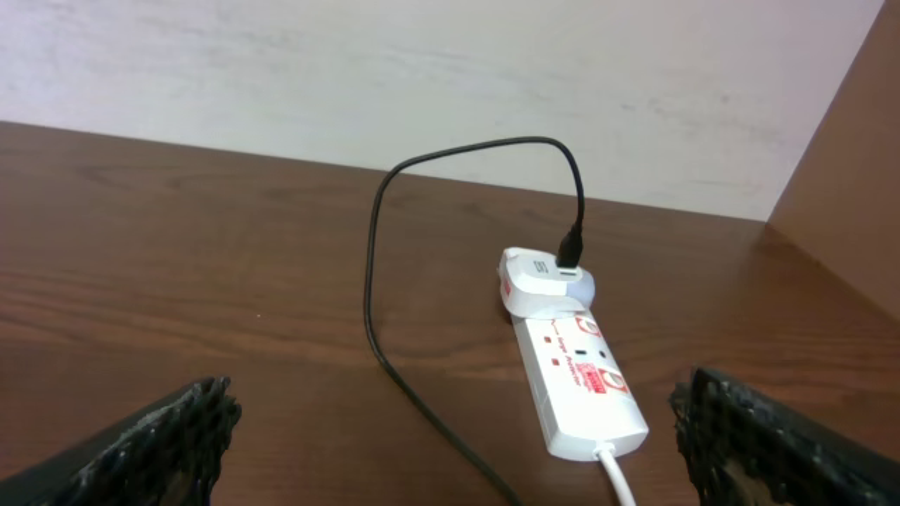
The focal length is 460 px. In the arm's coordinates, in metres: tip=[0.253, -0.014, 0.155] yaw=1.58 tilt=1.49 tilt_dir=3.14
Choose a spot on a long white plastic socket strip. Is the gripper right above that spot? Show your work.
Long white plastic socket strip: pixel (577, 371)
Spot straight below the gripper: below the picture
Error right in the picture: about 0.104 m
Error up in the picture: about 0.159 m
Picture right, in the arm's axes = (cos(yaw), sin(yaw)) = (cos(1.58), sin(1.58)) = (-0.009, 1.000)
Picture up, in the arm's axes = (-sin(yaw), cos(yaw)) = (-1.000, -0.009)
Move = error right * picture right + error up * picture up = 0.104 * (-0.009, 1.000) + 0.159 * (-1.000, -0.009) = (-0.160, 0.103) m
Goal = tip + move = (0.253, -0.014) + (-0.160, 0.103) = (0.093, 0.089) m
Distance to move = sqrt((-0.160)^2 + 0.103^2) = 0.190 m
Lined up (within 0.02 m)? 0.190 >= 0.02, so no
